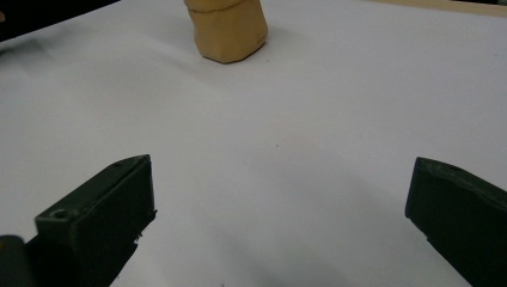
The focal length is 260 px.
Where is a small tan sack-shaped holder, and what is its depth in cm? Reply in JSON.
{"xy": [230, 20], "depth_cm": 25.6}
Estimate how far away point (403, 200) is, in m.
0.152
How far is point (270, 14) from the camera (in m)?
0.364
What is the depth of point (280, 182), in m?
0.173
